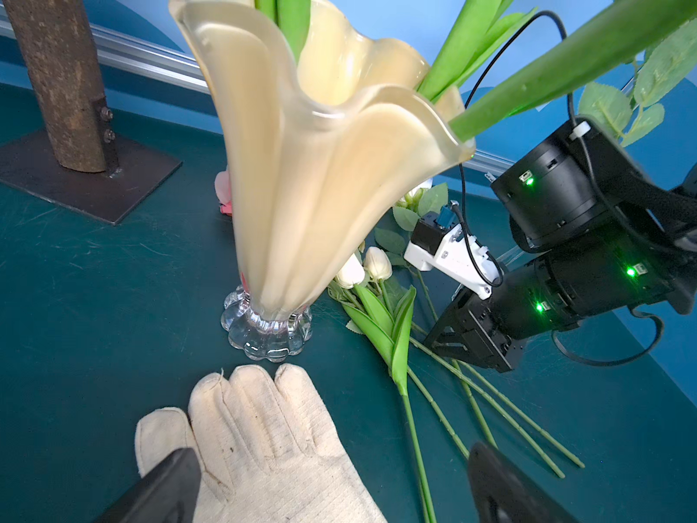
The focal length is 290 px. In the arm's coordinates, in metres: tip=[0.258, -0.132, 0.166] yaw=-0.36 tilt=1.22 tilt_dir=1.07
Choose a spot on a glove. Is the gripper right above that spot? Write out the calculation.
Glove: pixel (278, 471)
Where the gripper would land: (260, 503)
Gap right in the image ~ 0.009 m
Gap up in the image ~ 0.017 m
Image right, in the arm's axes = (cos(yaw), sin(yaw)) = (cos(-0.36), sin(-0.36)) = (0.936, -0.352)
Image up, in the arm's axes = (-sin(yaw), cos(yaw)) = (0.352, 0.936)
Move = gap right * image right + gap up * image up = 0.009 * (0.936, -0.352) + 0.017 * (0.352, 0.936) = (0.014, 0.013) m
Goal = tip + move = (0.258, -0.132) + (0.014, 0.013) = (0.272, -0.119) m
Distance to move = sqrt(0.014**2 + 0.013**2) = 0.019 m
Lined up (within 0.02 m)? 0.019 < 0.02, so yes
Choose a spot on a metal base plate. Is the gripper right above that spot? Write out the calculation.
Metal base plate: pixel (101, 195)
Where the gripper would land: (260, 503)
Gap right in the image ~ -0.205 m
Gap up in the image ~ 0.240 m
Image right, in the arm's axes = (cos(yaw), sin(yaw)) = (cos(-0.36), sin(-0.36)) = (0.936, -0.352)
Image up, in the arm's axes = (-sin(yaw), cos(yaw)) = (0.352, 0.936)
Move = gap right * image right + gap up * image up = -0.205 * (0.936, -0.352) + 0.240 * (0.352, 0.936) = (-0.107, 0.297) m
Goal = tip + move = (0.258, -0.132) + (-0.107, 0.297) = (0.151, 0.165) m
Distance to move = sqrt((-0.107)**2 + 0.297**2) = 0.316 m
Lined up (within 0.02 m)? 0.316 >= 0.02, so no
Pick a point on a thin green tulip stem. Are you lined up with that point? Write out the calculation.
Thin green tulip stem: pixel (565, 451)
Where the gripper would land: (260, 503)
Gap right in the image ~ 0.327 m
Gap up in the image ~ 0.054 m
Image right, in the arm's axes = (cos(yaw), sin(yaw)) = (cos(-0.36), sin(-0.36)) = (0.936, -0.352)
Image up, in the arm's axes = (-sin(yaw), cos(yaw)) = (0.352, 0.936)
Move = gap right * image right + gap up * image up = 0.327 * (0.936, -0.352) + 0.054 * (0.352, 0.936) = (0.325, -0.065) m
Goal = tip + move = (0.258, -0.132) + (0.325, -0.065) = (0.583, -0.197) m
Distance to move = sqrt(0.325**2 + (-0.065)**2) = 0.331 m
Lined up (within 0.02 m)? 0.331 >= 0.02, so no
